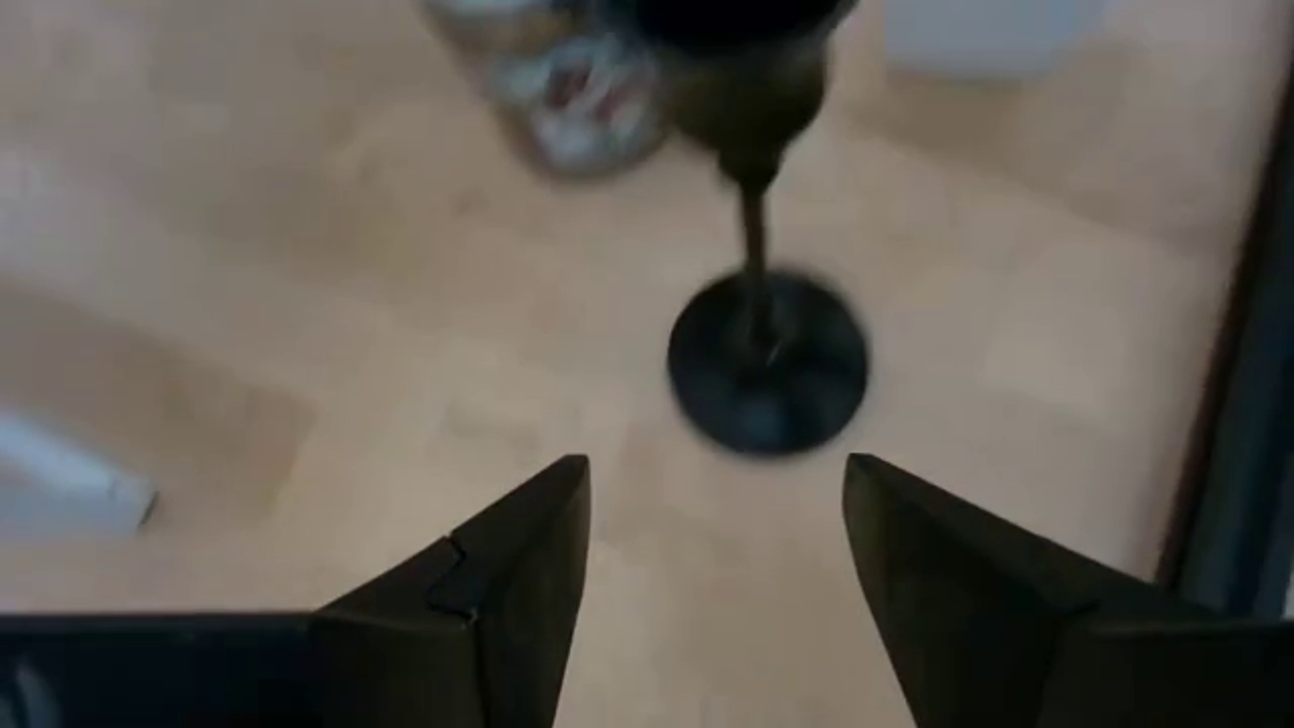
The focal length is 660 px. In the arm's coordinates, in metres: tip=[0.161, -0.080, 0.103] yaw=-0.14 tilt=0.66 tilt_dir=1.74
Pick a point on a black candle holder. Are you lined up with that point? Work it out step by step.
Black candle holder: at (763, 352)
Going straight down, the gripper lands at: (763, 511)
Offset right in the image ≈ 0.003 m
Offset up in the image ≈ 0.053 m
Image right, in the arm's axes = (cos(yaw), sin(yaw)) = (cos(-0.14), sin(-0.14)) = (0.990, -0.140)
Image up, in the arm's axes = (-sin(yaw), cos(yaw)) = (0.140, 0.990)
Move = offset right · image right + offset up · image up = 0.003 · (0.990, -0.140) + 0.053 · (0.140, 0.990) = (0.010, 0.052) m
New position = tip + move = (0.161, -0.080) + (0.010, 0.052) = (0.171, -0.028) m
Length of the move = √(0.010² + 0.052²) = 0.053 m
Lined up (within 0.02 m)? 0.053 ≥ 0.02, so no
